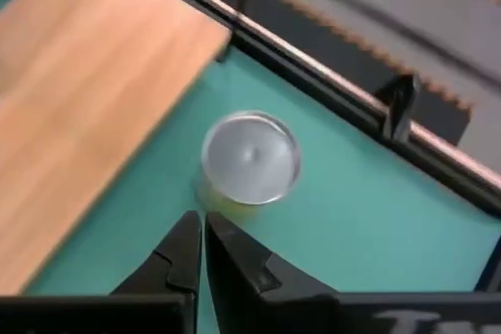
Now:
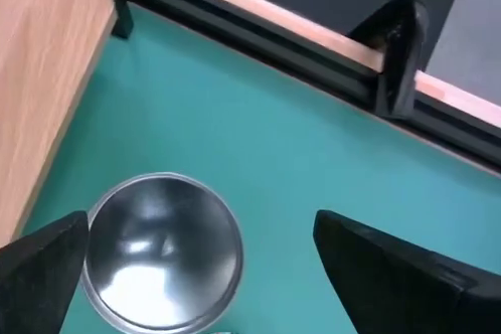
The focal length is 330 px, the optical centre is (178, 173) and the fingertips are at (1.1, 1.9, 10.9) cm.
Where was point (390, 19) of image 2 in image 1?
[397, 84]
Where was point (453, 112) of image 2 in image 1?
[432, 148]
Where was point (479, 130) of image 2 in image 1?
[447, 161]
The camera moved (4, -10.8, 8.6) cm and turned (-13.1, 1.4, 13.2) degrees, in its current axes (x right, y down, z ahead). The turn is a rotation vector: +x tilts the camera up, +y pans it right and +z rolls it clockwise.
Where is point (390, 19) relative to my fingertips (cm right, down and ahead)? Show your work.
In image 1: (397, 84)
Lens distortion: small
Without the rotation = (397, 84) rotated by (13.1, -1.4, -13.2) degrees = (372, -55)
Parallax in y = -55 − 19 = -74 px
Pixels from centre = -55 − 173 = -228 px
Depth = (focal length × move down − pixels from centre × move ahead) / parallax = (330 × (-10.8) − (-228) × 8.6) / (-74) = (-3564 − (-1960.8)) / (-74) = -1603.2 / (-74) = 21.7 cm
Right of the camera ≈ 14.2 cm
Down from the camera ≈ -10.2 cm
From the fingertips = (right, down, depth) − fingertips = (14.2, -10.2, 21.7) − (1.1, 1.9, 10.9) = (13.1, -12.1, 10.8) cm
Between the fingers? no
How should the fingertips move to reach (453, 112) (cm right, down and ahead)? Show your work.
In image 1: (432, 148)
Lens distortion: small
Without the rotation = (432, 148) rotated by (13.1, -1.4, -13.2) degrees = (414, 11)
Parallax in y = 11 − 112 = -101 px
Pixels from centre = 11 − 173 = -162 px
Depth = (focal length × move down − pixels from centre × move ahead) / parallax = (330 × (-10.8) − (-162) × 8.6) / (-101) = (-3564 − (-1393.2)) / (-101) = -2170.8 / (-101) = 21.5 cm
Right of the camera ≈ 18.2 cm
Down from the camera ≈ -4.1 cm
From the fingertips = (right, down, depth) − fingertips = (18.2, -4.1, 21.5) − (1.1, 1.9, 10.9) = (17.1, -6.0, 10.6) cm
Between the fingers? no
